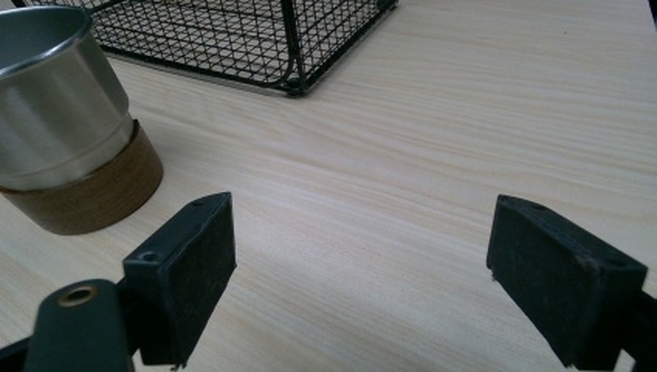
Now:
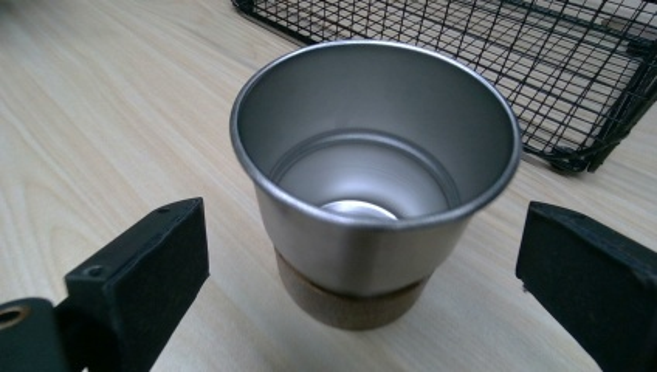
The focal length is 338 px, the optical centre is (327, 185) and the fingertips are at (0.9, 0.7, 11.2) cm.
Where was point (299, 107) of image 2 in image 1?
out of view
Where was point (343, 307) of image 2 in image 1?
[43, 204]
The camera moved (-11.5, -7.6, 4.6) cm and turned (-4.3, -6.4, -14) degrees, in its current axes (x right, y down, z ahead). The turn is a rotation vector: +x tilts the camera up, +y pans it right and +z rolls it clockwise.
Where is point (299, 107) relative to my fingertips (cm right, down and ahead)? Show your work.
Match in image 1: out of view, so can't triangulate
Depth by eye ≈ 12.7 cm
Right of the camera = (x - centre x) * depth / focal length = (299 - 327) * 12.7 / 338 = -1.1 cm
Down from the camera = (y - centre y) * depth / focal length = (107 - 185) * 12.7 / 338 = -2.9 cm
From the fingertips = (right, down, depth) - fingertips = (-1.1, -2.9, 12.7) - (0.9, 0.7, 11.2) = (-2.0, -3.6, 1.5) cm
Between the fingers? no
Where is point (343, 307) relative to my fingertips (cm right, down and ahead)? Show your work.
Match in image 1: (43, 204)
Lens distortion: small
With the camera's turn undone = (43, 204) rotated by (4.3, 6.4, 14) degrees = (107, 119)
Disparity in x = 107 - 343 = -236 px
Pixels from centre = 107 - 327 = -220 px
Depth = (focal length * move right - pixels from centre * move ahead) / disparity = (338 * (-11.5) - (-220) * 4.6) / (-236) = (-3887 - (-1012)) / (-236) = -2875 / (-236) = 12.2 cm
Right of the camera = (x - centre x) * depth / focal length = (343 - 327) * 12.2 / 338 = 0.6 cm
Down from the camera = (y - centre y) * depth / focal length = (307 - 185) * 12.2 / 338 = 4.4 cm
From the fingertips = (right, down, depth) - fingertips = (0.6, 4.4, 12.2) - (0.9, 0.7, 11.2) = (-0.3, 3.7, 1.0) cm
Between the fingers? no
